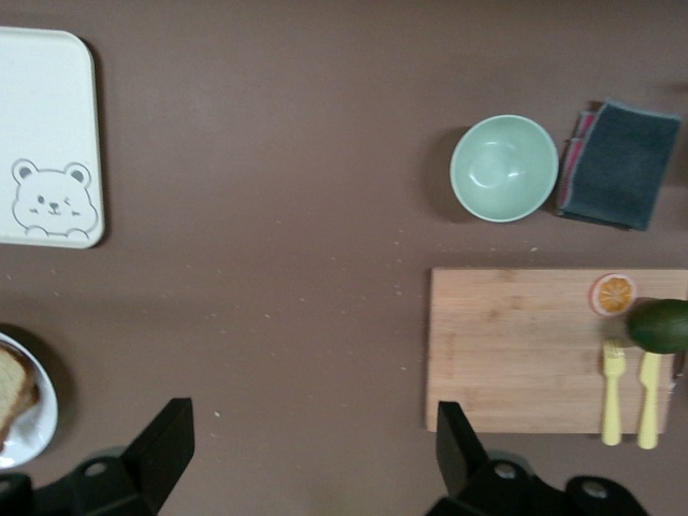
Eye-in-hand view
### Can you tell how far point x=346, y=176 is from the camera?
A: 29.2 cm
B: 53.1 cm
C: 8.8 cm
D: 16.0 cm
B

### For this image, determine the depth of point x=147, y=385.
A: 33.5 cm
B: 60.7 cm
B

### From the camera's point of view, is point x=347, y=487 or point x=534, y=49 farther away?
A: point x=347, y=487
B: point x=534, y=49
A

### Is point x=653, y=382 out past 90 cm from the camera?
A: Yes
B: No
B

### Report the depth value at point x=668, y=100.
A: 32.5 cm
B: 49.6 cm
C: 75.8 cm
D: 115.8 cm
B

### Find the distance between point x=612, y=87 and point x=346, y=176.
A: 33.7 cm
B: 16.4 cm
A

### What's the distance to point x=612, y=87 from the camera position?
A: 152.4 cm
B: 49.6 cm
C: 86.9 cm
D: 28.3 cm
B

